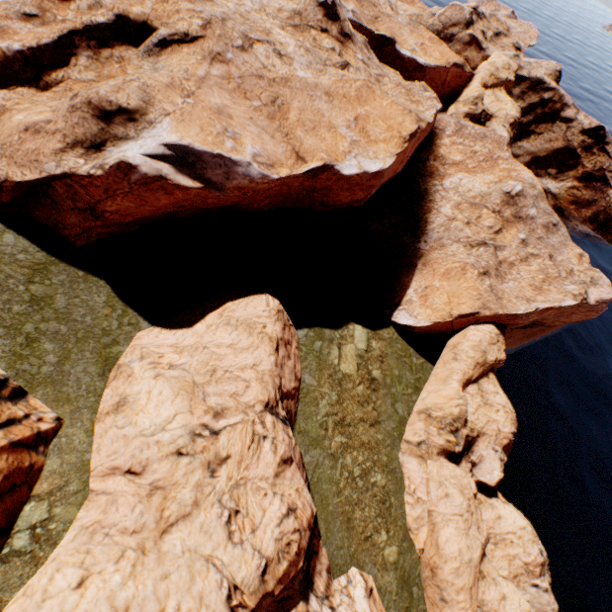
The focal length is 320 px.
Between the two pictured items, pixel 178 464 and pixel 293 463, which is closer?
pixel 178 464

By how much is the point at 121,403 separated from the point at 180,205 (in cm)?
1045

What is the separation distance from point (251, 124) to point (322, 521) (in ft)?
76.2

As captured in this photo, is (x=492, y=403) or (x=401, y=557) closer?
(x=401, y=557)

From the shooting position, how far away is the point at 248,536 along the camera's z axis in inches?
469

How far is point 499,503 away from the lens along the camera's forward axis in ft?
75.4

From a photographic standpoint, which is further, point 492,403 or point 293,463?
point 492,403

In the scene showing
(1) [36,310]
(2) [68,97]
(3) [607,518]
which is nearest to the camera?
(1) [36,310]

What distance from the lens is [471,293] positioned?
88.7ft

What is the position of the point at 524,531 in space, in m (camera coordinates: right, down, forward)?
(15.14, 15.64, 21.89)

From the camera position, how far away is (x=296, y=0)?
32315 mm

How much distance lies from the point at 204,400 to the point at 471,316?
872 inches

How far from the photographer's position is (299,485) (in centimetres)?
1440

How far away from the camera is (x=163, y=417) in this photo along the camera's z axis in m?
13.1

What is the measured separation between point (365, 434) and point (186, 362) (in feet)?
41.4

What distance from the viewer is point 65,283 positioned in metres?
15.4

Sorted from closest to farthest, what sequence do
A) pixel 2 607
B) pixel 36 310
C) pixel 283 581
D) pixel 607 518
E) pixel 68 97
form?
pixel 2 607 < pixel 283 581 < pixel 36 310 < pixel 68 97 < pixel 607 518

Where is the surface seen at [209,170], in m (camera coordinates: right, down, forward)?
(-5.12, -7.14, 16.71)

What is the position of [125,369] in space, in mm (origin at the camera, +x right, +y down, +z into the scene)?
(-8481, 2970, 14778)

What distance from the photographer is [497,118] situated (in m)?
46.1

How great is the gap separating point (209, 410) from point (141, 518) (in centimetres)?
427

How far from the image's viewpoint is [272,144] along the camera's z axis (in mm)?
19923

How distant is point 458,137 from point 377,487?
1560 inches
